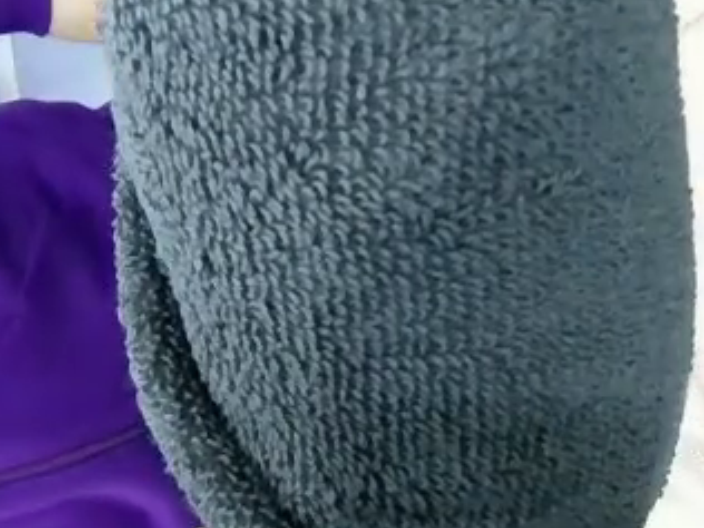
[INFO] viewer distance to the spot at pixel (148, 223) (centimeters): 8.4
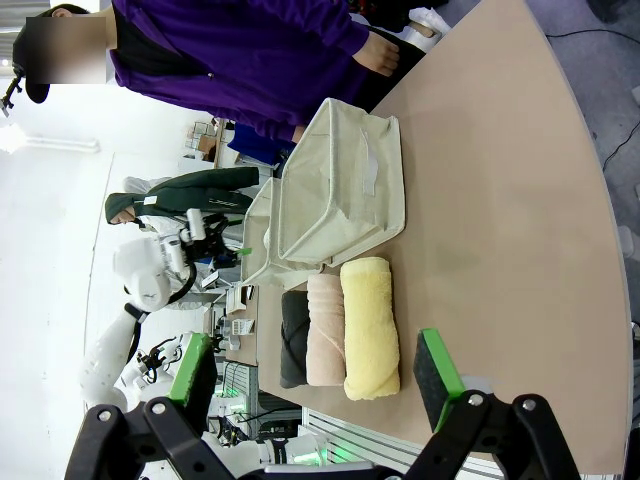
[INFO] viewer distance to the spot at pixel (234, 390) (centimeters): 243.9
